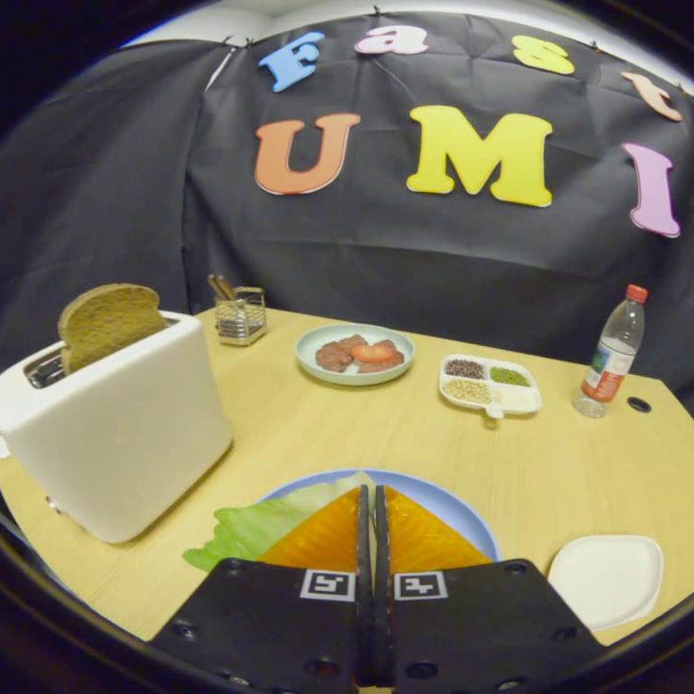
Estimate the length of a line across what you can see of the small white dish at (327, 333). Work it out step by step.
True span: about 20.4 cm
Edge pixels: (296, 355), (413, 355)
Span in the image = 413 - 296 = 117 px
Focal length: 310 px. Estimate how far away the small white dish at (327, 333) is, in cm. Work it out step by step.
Distance = focal length * true span / span in the image = 310 * 20.4 / 117 = 54.1 cm
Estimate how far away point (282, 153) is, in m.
0.658
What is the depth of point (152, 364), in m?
0.188
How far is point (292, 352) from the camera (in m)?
0.550
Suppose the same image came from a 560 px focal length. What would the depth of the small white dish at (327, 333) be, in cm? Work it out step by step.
Distance = focal length * true span / span in the image = 560 * 20.4 / 117 = 97.6 cm
